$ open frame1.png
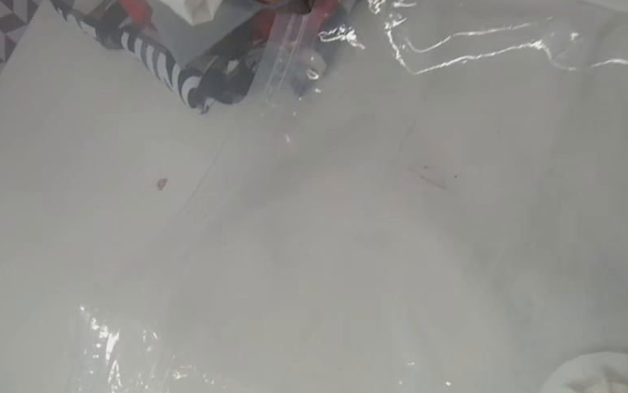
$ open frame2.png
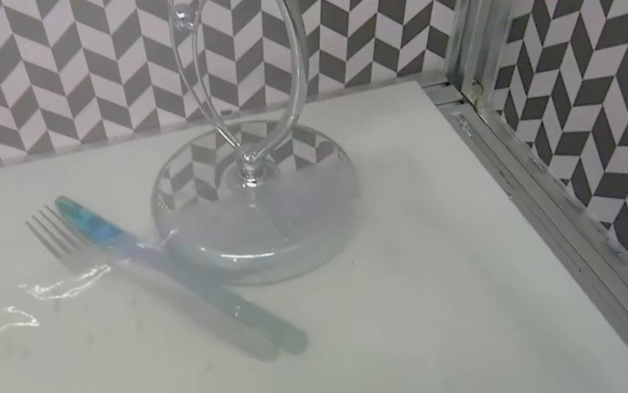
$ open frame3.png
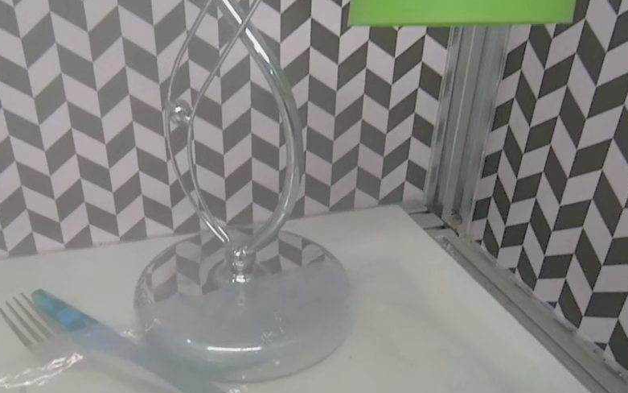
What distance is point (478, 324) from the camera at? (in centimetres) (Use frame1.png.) 29.1
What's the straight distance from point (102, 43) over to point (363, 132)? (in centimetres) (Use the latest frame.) 23.9
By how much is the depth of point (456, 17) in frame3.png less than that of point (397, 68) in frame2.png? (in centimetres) 33.0
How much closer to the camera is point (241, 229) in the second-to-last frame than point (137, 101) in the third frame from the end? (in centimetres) 6.7
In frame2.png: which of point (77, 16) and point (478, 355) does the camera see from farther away point (77, 16)
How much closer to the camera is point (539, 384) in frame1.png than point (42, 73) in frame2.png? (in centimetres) 14.5
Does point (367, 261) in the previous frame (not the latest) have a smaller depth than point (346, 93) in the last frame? yep
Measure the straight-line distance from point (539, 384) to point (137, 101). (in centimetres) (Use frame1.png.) 33.1
